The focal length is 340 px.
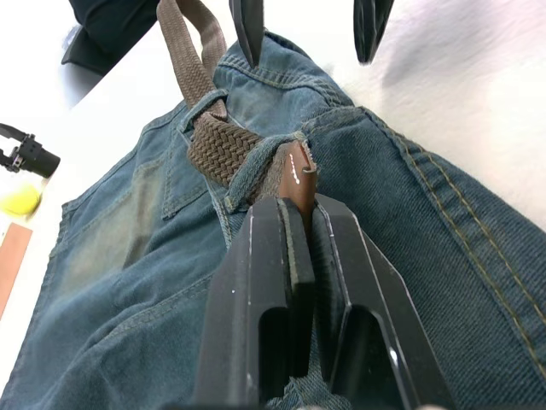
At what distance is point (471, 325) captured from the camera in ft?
0.338

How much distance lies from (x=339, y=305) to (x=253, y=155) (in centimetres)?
9.9

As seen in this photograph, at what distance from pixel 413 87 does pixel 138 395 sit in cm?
24.7

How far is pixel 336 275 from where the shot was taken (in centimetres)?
6.2

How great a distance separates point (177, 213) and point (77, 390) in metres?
0.140

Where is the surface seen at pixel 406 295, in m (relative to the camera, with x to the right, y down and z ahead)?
(0.025, 0.017, 0.061)

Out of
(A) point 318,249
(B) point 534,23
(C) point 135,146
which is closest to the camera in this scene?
(A) point 318,249

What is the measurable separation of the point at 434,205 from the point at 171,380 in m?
0.171

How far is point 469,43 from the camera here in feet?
0.605

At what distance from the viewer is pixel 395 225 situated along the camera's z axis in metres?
0.132

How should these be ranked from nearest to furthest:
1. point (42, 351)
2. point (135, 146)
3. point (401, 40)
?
point (401, 40) < point (42, 351) < point (135, 146)

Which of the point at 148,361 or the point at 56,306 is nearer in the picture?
the point at 148,361

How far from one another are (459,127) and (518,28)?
0.065m

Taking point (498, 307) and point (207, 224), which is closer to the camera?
point (498, 307)

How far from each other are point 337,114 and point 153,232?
0.619 ft

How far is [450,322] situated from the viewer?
10.7 centimetres

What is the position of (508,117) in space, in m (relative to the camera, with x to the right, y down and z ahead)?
(0.109, -0.039, 0.150)

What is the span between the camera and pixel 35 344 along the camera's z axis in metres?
0.315

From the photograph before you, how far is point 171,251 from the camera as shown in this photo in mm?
252

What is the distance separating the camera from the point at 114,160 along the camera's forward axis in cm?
44.8

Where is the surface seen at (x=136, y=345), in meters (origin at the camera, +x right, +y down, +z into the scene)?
(-0.087, 0.092, 0.217)

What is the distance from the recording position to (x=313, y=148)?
0.483 feet

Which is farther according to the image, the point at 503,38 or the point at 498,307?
the point at 503,38
